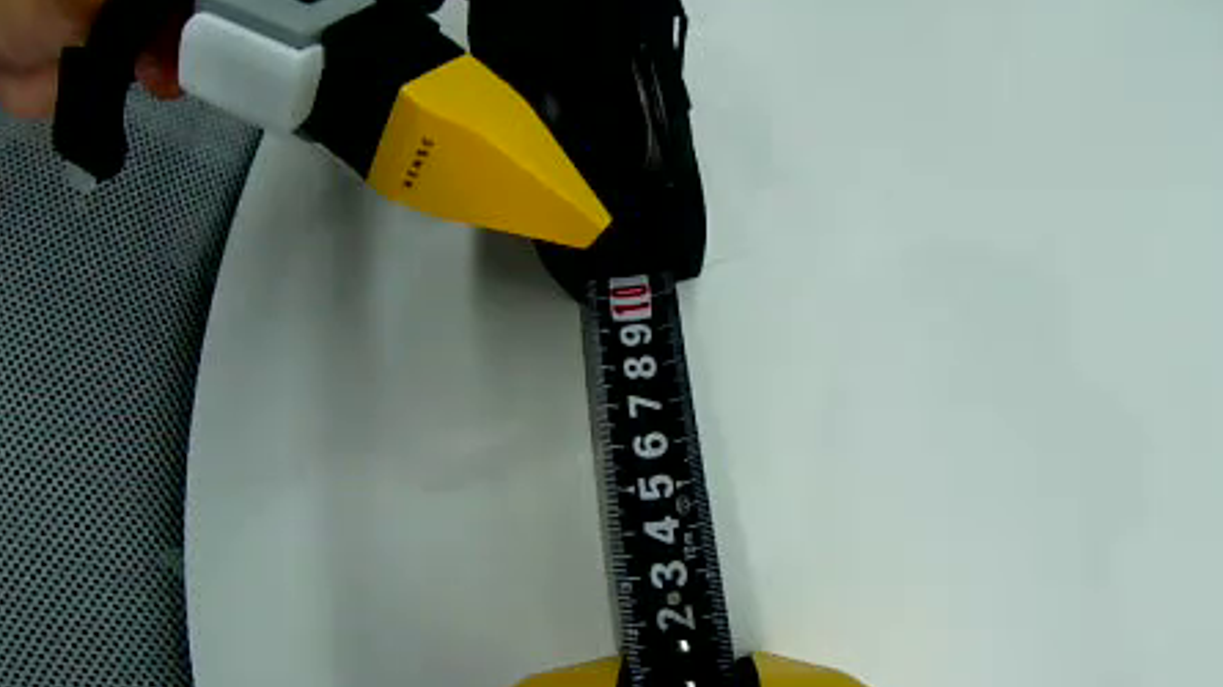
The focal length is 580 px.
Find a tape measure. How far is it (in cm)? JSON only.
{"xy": [674, 638], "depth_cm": 11.3}
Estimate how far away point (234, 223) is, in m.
0.192
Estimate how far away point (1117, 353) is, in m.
0.142
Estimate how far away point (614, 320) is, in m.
0.139
